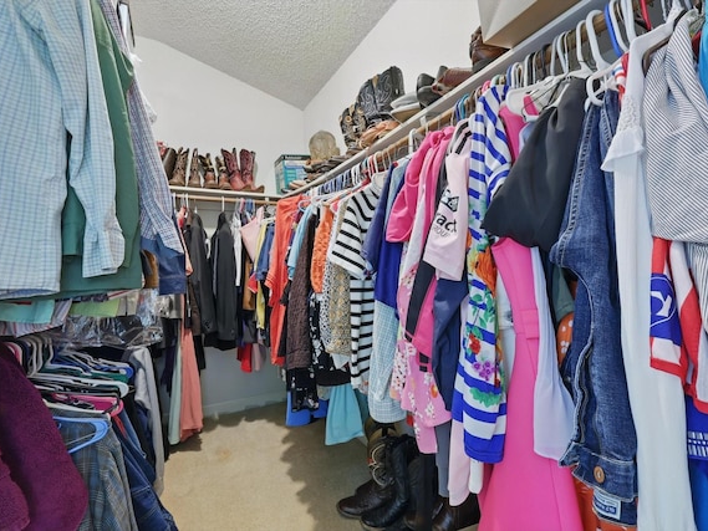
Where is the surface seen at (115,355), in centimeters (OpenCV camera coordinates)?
(-108, 40, 154)

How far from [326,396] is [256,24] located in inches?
87.3

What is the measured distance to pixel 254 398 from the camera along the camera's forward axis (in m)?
2.87

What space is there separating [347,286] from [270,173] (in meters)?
2.07

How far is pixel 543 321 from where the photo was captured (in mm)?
620

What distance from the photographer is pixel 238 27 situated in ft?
7.13

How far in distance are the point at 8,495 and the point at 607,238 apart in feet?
3.44

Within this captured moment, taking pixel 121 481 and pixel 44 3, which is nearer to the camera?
pixel 44 3

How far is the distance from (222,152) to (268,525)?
244 cm

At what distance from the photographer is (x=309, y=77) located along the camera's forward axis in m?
2.57

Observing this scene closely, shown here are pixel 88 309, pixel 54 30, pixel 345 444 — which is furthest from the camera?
pixel 345 444

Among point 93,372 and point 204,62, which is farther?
point 204,62

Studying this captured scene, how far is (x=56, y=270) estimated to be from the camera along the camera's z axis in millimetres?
521

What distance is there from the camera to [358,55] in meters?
2.18

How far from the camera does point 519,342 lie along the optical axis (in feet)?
2.16

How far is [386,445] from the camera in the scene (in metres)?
1.56

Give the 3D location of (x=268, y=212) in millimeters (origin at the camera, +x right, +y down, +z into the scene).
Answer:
(-690, -431, 2730)

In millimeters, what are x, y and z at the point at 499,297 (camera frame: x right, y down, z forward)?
(302, 67, 693)

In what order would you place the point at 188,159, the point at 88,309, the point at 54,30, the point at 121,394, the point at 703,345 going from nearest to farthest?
the point at 703,345 → the point at 54,30 → the point at 88,309 → the point at 121,394 → the point at 188,159

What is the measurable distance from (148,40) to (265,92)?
0.89 meters

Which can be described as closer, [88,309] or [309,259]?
[88,309]

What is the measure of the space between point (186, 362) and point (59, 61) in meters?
2.13

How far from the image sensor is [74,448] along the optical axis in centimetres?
75
